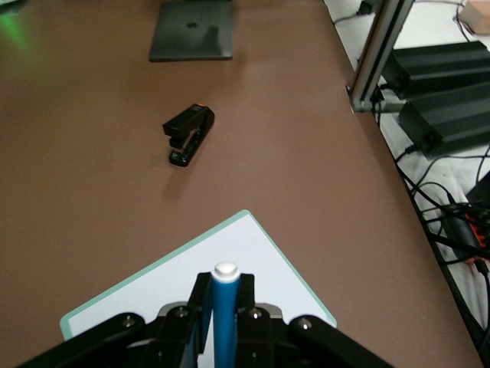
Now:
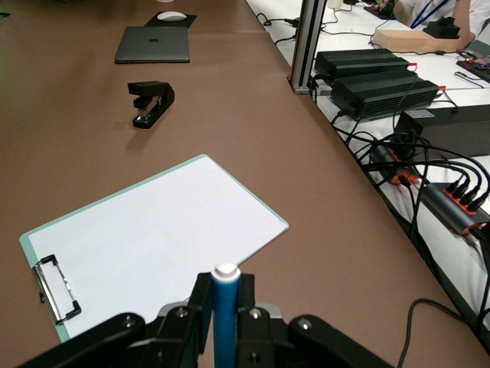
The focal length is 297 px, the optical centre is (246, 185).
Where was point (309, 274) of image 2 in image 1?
out of view
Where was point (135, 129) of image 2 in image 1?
[171, 166]
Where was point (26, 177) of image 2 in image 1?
[62, 235]
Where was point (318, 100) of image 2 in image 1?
[382, 120]
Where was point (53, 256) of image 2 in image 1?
hidden
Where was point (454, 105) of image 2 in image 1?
out of view
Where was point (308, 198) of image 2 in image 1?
[361, 283]
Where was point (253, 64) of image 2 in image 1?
[306, 62]
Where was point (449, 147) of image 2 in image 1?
out of view
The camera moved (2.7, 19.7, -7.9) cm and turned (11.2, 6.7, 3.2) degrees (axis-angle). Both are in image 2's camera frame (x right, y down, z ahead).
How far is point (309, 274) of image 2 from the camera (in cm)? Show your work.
In image 1: out of view, so can't triangulate
Estimated depth ≈ 38.9 cm
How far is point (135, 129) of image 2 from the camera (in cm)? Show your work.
In image 1: (171, 166)
Lens distortion: small
Without the rotation = (171, 166) rotated by (-11.2, -6.7, -3.2) degrees = (133, 230)
Disparity in y = 230 - 129 = 101 px
Pixels from centre = 230 - 185 = 45 px
Depth = (focal length · move down - pixels from centre · move ahead) / disparity = (297 · 19.7 - 45 · (-7.9)) / 101 = (5850.9 - (-355.5)) / 101 = 6206.4 / 101 = 61.4 cm
